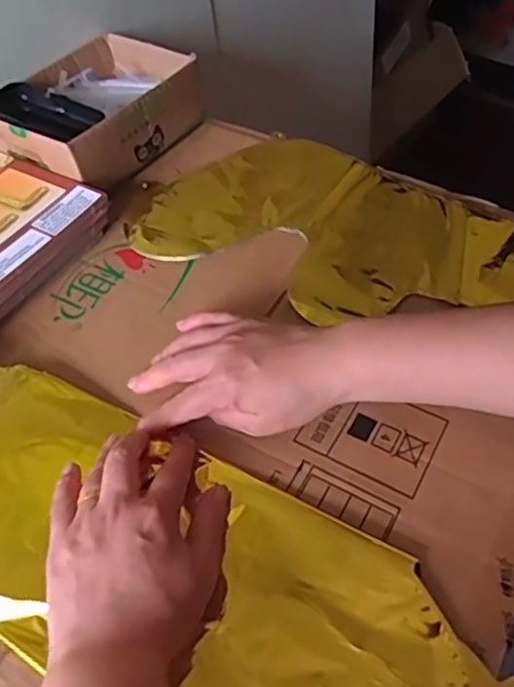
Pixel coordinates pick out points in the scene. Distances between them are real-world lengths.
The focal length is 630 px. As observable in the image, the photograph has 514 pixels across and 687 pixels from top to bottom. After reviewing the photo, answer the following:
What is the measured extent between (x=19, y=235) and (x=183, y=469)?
0.896 ft

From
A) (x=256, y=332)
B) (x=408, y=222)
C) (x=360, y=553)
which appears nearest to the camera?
(x=360, y=553)

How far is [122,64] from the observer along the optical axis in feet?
2.327

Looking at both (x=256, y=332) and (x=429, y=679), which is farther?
(x=256, y=332)

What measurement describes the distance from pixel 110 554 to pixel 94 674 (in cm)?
6.0

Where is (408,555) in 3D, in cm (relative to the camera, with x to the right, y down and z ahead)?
(9.4, 12.7, 39.1)

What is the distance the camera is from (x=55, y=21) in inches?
32.83

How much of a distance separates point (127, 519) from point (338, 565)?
0.414ft

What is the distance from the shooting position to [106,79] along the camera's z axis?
0.702m

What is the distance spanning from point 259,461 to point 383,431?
0.089 meters

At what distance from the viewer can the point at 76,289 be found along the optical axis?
56.4 centimetres

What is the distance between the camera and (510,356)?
37.0 cm

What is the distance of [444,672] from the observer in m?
0.355

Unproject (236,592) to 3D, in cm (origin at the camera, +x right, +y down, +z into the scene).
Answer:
(-0.9, 14.3, 39.5)

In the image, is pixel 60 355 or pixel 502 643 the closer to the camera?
pixel 502 643

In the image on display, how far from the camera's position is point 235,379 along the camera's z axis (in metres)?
0.416

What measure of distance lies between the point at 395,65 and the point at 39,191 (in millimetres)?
1643

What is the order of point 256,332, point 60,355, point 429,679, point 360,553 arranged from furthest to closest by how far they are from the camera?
point 60,355
point 256,332
point 360,553
point 429,679

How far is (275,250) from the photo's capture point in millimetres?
567

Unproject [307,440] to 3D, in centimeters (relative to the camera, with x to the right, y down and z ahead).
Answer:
(3.8, 6.5, 45.2)

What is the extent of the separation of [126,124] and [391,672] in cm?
51.2

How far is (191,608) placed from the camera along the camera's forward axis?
1.198ft

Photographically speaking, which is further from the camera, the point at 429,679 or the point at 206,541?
the point at 206,541
